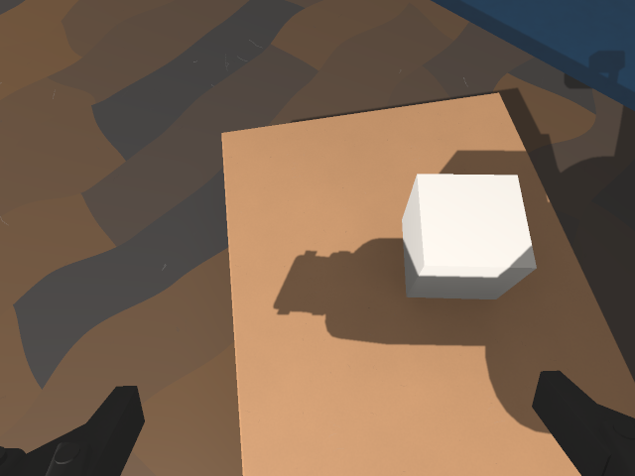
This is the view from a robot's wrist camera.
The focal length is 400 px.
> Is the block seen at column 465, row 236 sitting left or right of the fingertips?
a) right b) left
a)
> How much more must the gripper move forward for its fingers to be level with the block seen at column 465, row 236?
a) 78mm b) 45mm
b)
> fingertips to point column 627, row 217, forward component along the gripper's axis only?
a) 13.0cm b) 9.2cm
a)
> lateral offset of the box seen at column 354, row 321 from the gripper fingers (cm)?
1.2cm to the right
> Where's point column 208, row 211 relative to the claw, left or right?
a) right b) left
b)
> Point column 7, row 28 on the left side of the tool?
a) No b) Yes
b)
